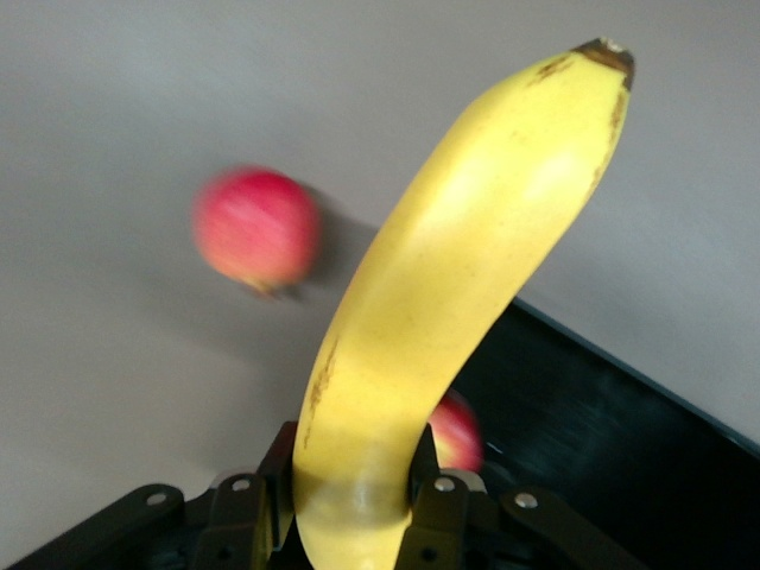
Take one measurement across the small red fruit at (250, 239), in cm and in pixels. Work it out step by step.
Actual span ≈ 7.4 cm
Edge pixels: (233, 279), (280, 174)
Span in pixels = √((280 - 233)² + (279 - 174)²) = 115 px
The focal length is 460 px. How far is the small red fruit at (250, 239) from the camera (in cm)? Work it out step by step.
Distance = focal length · actual span / span in pixels = 460 · 7.4 / 115 = 29.6 cm
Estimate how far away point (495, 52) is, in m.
0.32
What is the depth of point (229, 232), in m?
0.28
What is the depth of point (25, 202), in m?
0.35
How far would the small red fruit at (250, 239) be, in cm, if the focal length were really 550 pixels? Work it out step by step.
Distance = focal length · actual span / span in pixels = 550 · 7.4 / 115 = 35.4 cm
